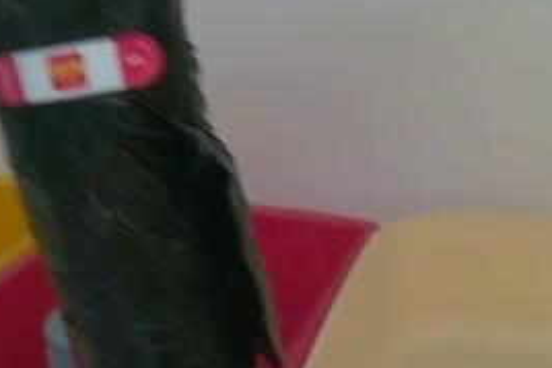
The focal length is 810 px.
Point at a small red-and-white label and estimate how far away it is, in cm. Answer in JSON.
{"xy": [122, 62], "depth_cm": 15.5}
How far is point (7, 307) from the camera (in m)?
0.386
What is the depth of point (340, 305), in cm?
35.1
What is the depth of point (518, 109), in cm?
45.4
